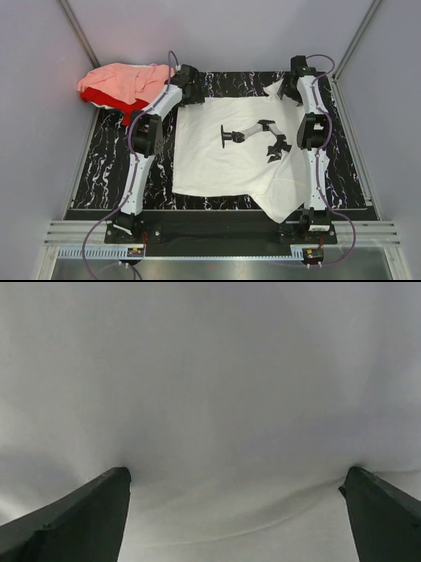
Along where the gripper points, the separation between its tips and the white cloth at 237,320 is 3.0 cm.
